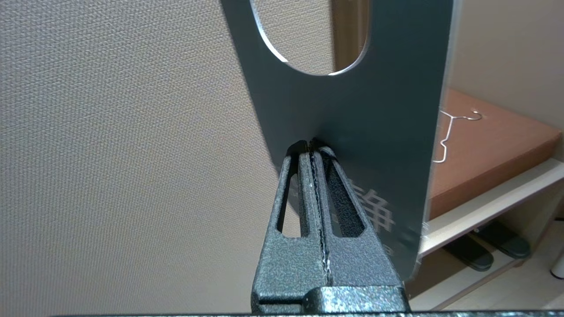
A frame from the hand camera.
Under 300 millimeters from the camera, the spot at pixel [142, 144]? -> Yes.
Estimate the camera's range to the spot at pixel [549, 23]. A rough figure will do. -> 685 millimeters.
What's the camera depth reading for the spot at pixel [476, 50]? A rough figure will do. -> 873 millimeters.
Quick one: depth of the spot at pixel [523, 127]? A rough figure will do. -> 783 millimeters.
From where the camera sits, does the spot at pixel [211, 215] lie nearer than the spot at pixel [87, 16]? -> No.
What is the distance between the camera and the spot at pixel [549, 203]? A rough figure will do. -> 862 millimeters.
